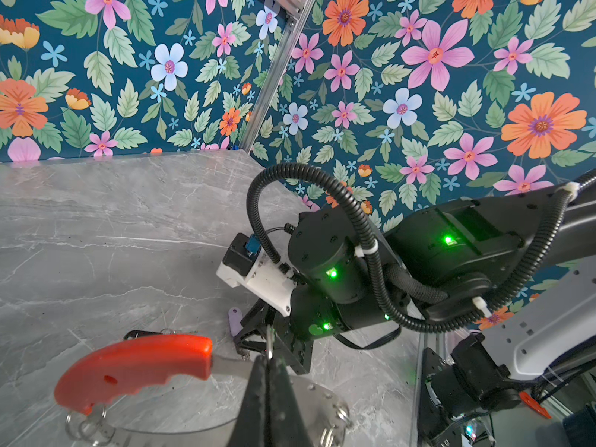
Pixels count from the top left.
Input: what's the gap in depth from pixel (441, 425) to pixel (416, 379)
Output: 2.8 inches
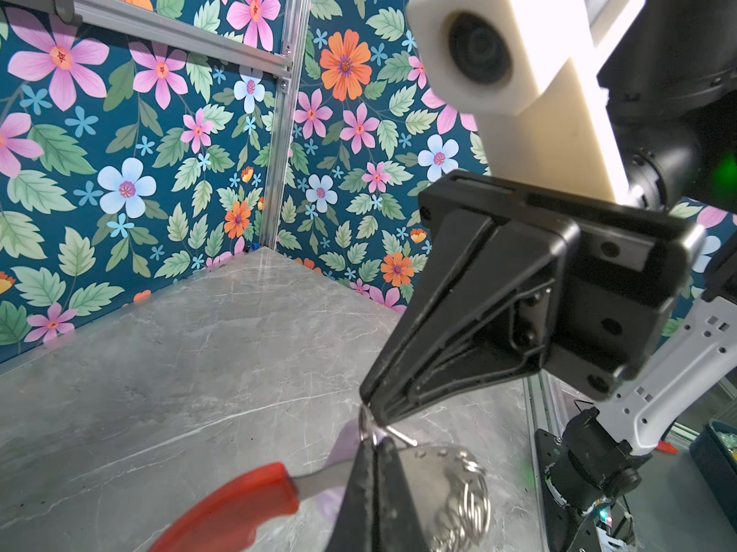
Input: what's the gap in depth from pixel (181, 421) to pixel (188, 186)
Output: 7.3 inches
